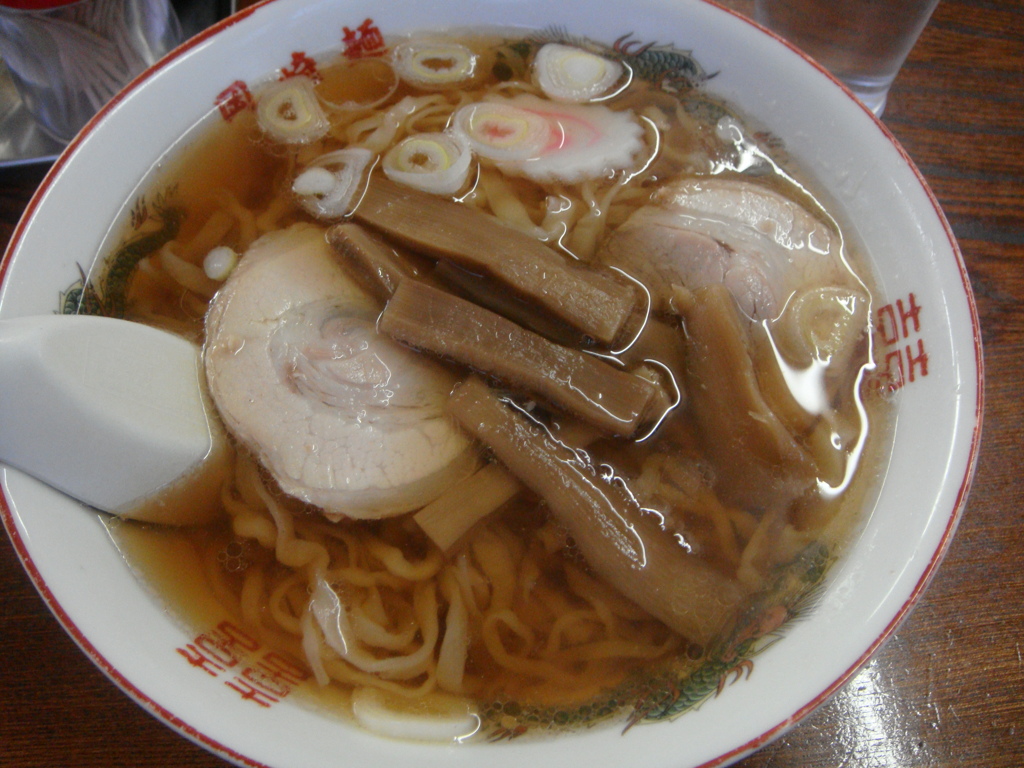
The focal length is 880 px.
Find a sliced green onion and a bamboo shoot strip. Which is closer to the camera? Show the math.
Sliced green onion: pixel (573, 73), depth ≈ 20.4 cm
Bamboo shoot strip: pixel (602, 520), depth ≈ 16.0 cm
Depths: 16.0 < 20.4
Answer: bamboo shoot strip
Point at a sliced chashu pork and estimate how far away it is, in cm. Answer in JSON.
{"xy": [327, 384], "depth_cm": 17.5}
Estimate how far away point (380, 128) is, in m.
0.200
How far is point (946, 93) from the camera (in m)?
0.227
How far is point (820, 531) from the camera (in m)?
0.166
